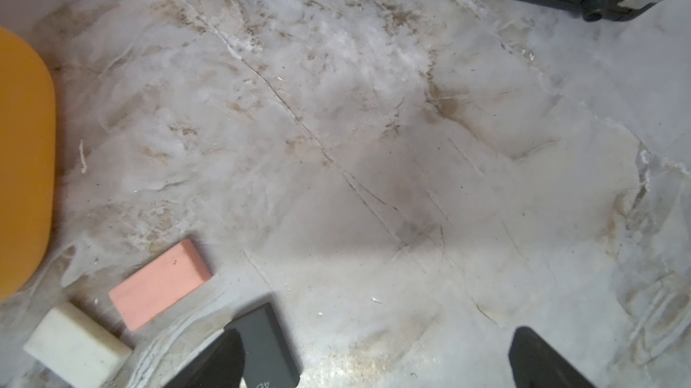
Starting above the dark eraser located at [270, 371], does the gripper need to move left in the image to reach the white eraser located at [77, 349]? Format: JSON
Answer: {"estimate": "yes"}
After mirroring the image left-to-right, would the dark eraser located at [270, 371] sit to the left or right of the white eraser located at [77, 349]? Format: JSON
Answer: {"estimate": "left"}
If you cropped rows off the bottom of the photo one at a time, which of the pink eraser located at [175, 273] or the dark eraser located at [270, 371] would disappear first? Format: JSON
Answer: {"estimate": "the dark eraser"}
